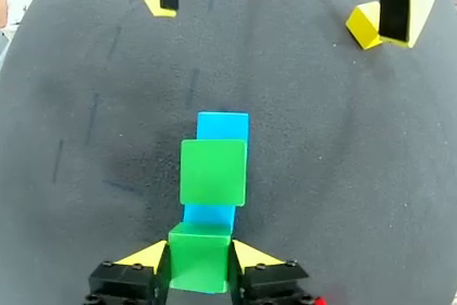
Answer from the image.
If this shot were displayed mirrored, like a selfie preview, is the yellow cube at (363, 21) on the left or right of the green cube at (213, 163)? Left.
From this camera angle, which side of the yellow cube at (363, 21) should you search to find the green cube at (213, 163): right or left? Left.
